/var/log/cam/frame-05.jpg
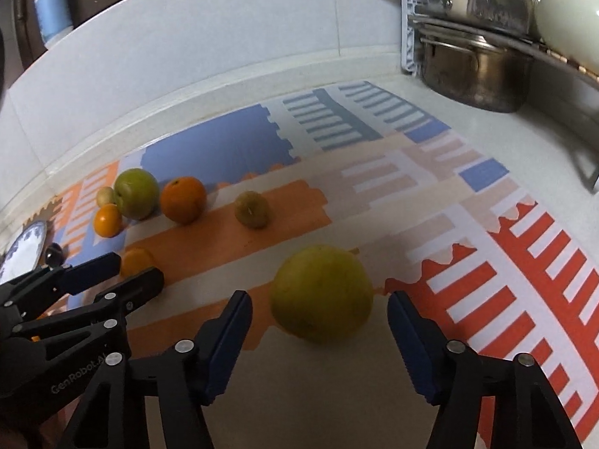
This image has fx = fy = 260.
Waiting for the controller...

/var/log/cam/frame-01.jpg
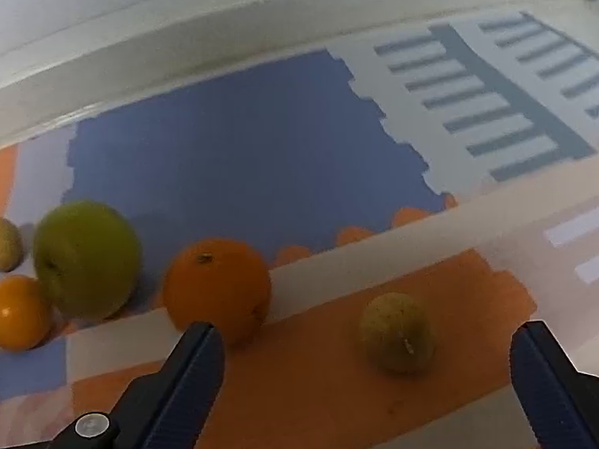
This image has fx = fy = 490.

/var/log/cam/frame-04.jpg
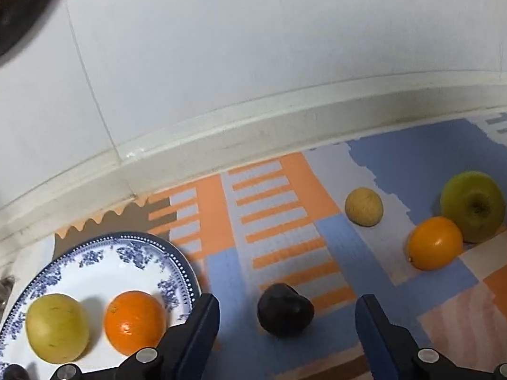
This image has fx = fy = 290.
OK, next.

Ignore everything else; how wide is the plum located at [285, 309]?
Approximately 1.2 inches.
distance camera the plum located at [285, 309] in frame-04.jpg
The depth is 5.6 inches.
